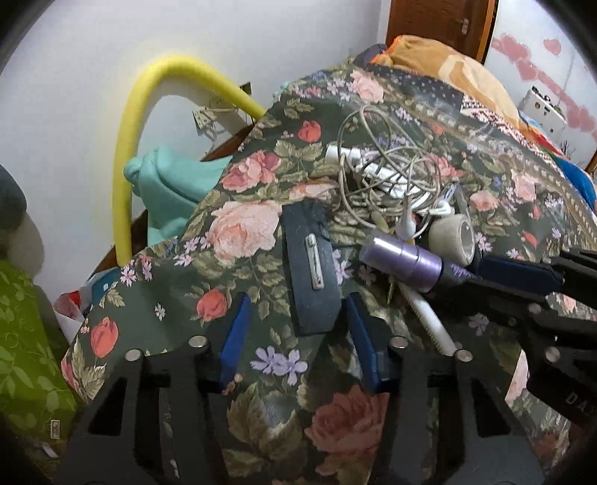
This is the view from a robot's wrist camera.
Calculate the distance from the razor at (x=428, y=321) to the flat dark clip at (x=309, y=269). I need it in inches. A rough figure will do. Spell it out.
Three inches.
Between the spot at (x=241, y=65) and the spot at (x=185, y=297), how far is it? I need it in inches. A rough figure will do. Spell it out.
Thirty-eight inches.
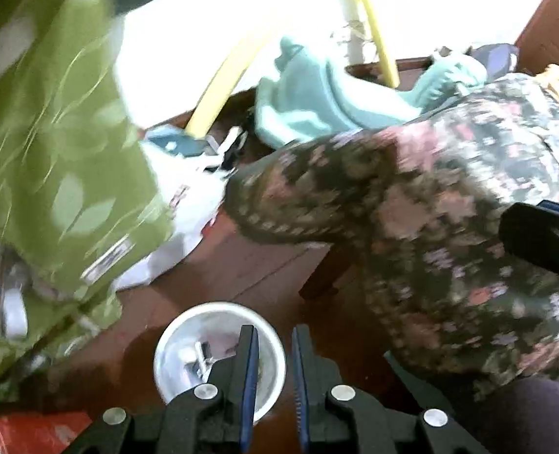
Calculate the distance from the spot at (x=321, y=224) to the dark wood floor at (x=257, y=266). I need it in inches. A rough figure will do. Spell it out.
Thirteen inches.
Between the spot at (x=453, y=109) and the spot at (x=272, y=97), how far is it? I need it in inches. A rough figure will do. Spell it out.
Twenty-one inches.
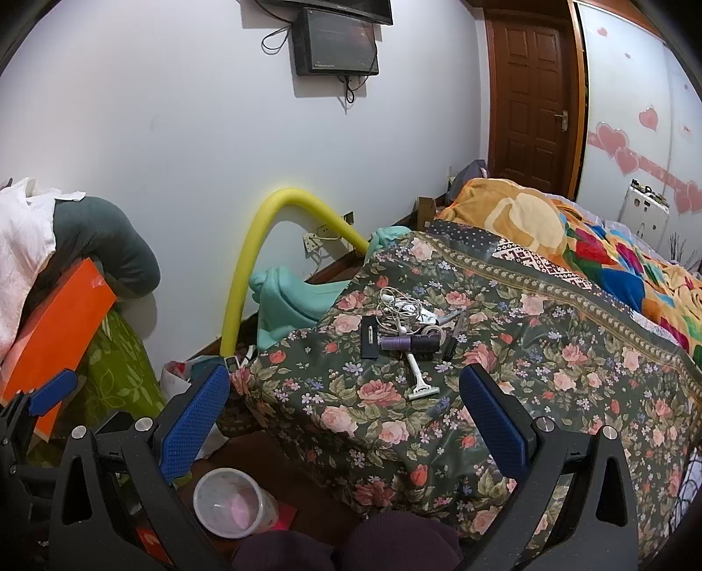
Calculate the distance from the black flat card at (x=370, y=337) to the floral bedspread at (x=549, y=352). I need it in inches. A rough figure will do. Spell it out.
Thirteen inches.
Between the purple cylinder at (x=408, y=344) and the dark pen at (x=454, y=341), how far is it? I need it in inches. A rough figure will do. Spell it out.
Three inches.
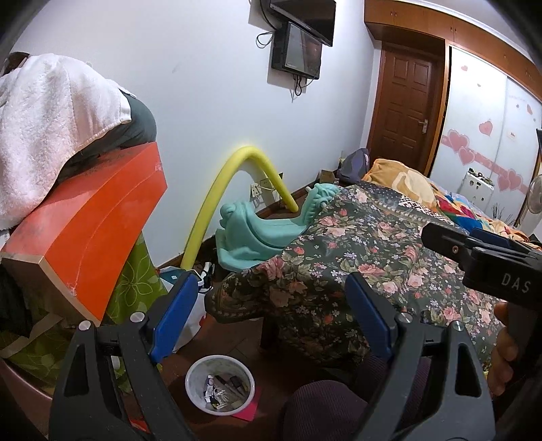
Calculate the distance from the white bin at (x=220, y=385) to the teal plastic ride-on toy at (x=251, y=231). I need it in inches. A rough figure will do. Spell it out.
Twenty-five inches.
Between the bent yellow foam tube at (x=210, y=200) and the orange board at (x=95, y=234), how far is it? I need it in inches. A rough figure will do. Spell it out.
Thirty-one inches.
